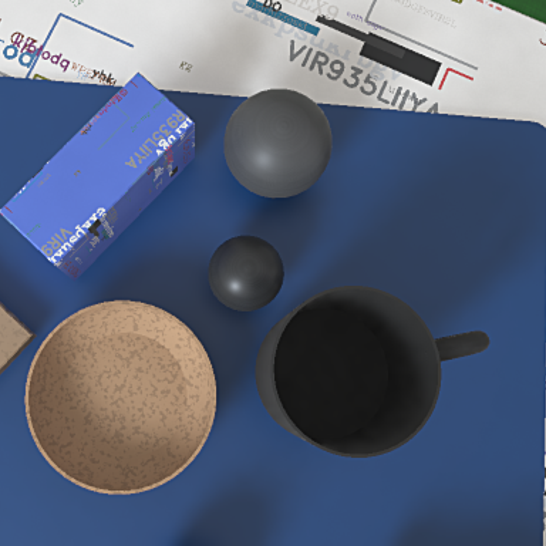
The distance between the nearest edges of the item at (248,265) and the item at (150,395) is 0.022 meters.
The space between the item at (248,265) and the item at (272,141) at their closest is 0.022 meters.
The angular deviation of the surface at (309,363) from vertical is 90°.
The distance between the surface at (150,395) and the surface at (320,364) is 0.093 meters.
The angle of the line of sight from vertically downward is 10°.
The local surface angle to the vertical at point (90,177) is 90°.
